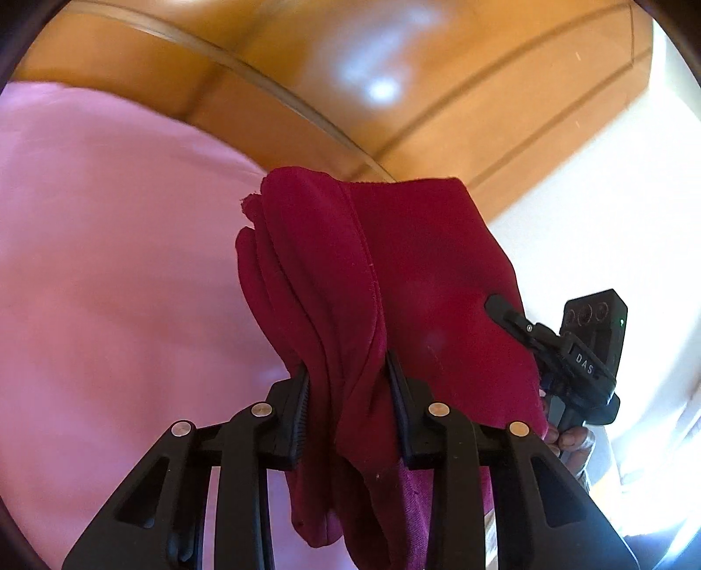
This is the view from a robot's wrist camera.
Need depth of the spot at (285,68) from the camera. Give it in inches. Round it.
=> 12 inches
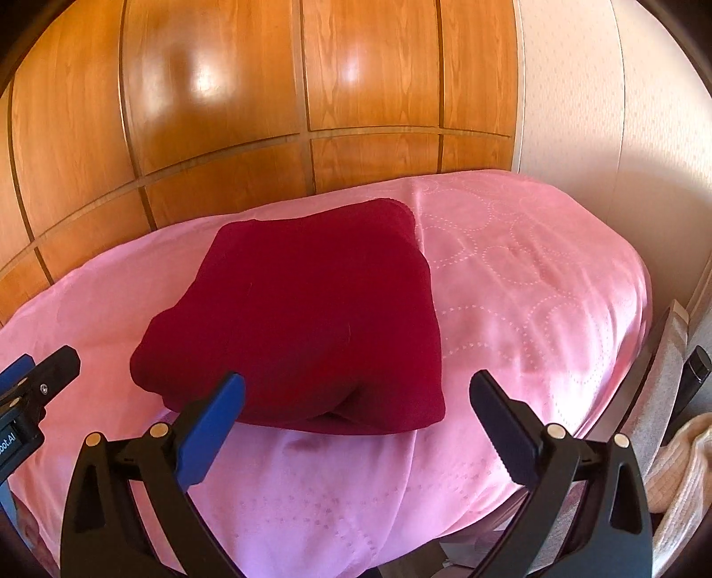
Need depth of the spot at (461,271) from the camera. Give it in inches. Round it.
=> 12 inches
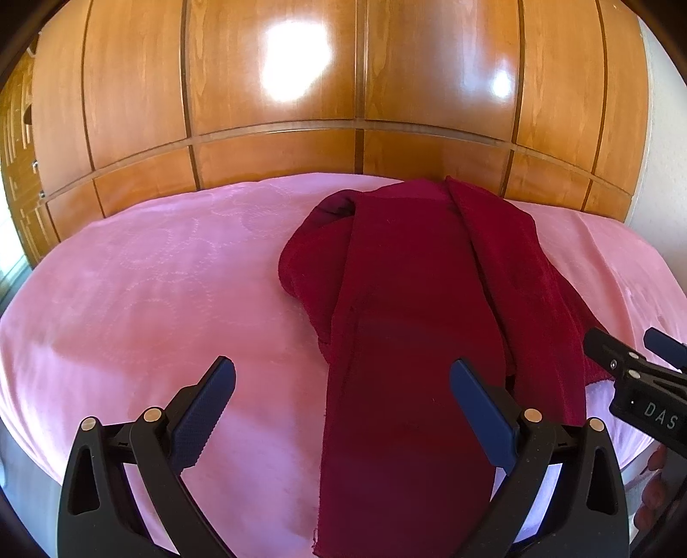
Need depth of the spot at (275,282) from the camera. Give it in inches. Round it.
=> 11 inches
